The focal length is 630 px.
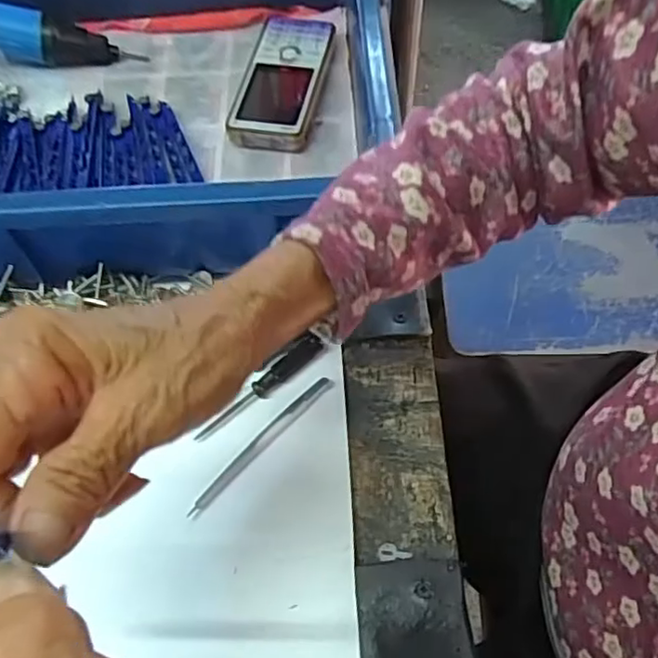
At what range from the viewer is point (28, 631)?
133mm

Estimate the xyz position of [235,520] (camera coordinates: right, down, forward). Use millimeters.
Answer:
(-49, 104, 319)

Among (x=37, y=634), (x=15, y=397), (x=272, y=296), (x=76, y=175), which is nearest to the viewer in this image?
(x=37, y=634)

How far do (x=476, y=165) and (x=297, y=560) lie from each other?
8.00 inches

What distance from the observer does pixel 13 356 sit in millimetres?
181

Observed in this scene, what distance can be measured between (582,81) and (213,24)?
377 millimetres

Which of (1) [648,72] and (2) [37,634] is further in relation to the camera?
(1) [648,72]

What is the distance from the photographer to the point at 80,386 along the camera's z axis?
0.192 metres

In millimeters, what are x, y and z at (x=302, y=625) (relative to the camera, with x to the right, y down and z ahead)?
(-13, 143, 278)

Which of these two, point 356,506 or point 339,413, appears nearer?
point 356,506

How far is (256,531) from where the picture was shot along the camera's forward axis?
31.5cm

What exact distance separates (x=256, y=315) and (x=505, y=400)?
0.246 m

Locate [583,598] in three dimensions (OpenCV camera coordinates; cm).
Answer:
(12.7, 13.5, 28.7)

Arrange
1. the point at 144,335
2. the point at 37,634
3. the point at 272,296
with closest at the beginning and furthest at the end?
1. the point at 37,634
2. the point at 144,335
3. the point at 272,296

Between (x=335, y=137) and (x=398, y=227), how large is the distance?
23.4cm

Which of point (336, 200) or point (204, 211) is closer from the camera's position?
point (336, 200)

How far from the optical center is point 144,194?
13.94 inches

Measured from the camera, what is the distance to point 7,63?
0.534 metres

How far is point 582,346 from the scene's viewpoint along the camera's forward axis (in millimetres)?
1048

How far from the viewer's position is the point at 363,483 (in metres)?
0.328

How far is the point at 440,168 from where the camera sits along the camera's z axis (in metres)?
0.288

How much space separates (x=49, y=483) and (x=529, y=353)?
964mm

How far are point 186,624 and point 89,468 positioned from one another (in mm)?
150
